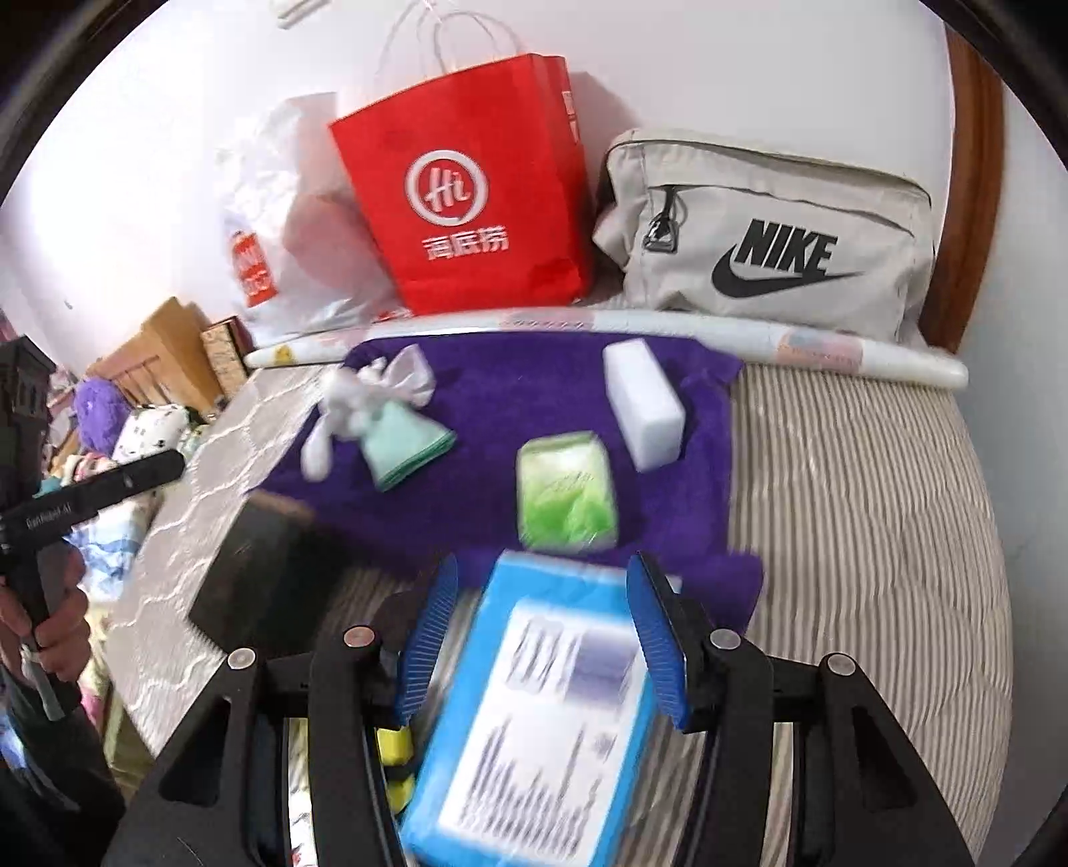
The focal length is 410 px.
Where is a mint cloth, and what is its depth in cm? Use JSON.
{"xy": [404, 443], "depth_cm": 30.9}
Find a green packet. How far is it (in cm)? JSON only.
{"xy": [567, 500], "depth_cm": 24.5}
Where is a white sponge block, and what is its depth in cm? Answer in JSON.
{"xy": [644, 403], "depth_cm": 24.8}
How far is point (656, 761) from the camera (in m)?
0.17
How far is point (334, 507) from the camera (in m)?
0.29
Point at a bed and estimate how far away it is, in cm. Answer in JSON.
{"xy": [861, 507], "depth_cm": 22.6}
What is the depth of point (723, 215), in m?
0.28
